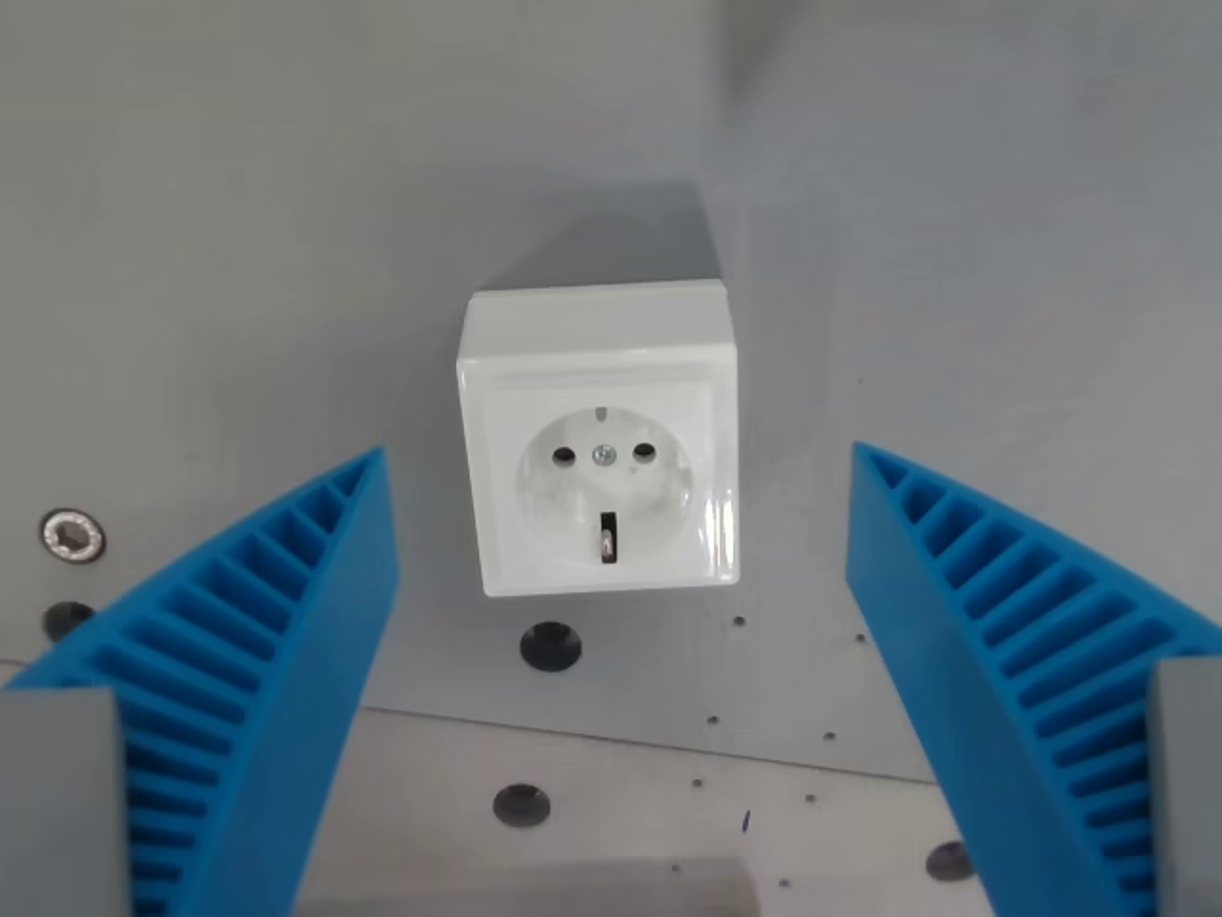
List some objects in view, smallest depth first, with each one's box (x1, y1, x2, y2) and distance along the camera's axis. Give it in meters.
1. white power socket: [456, 281, 739, 596]; 0.268 m
2. metal screw: [42, 510, 105, 564]; 0.319 m

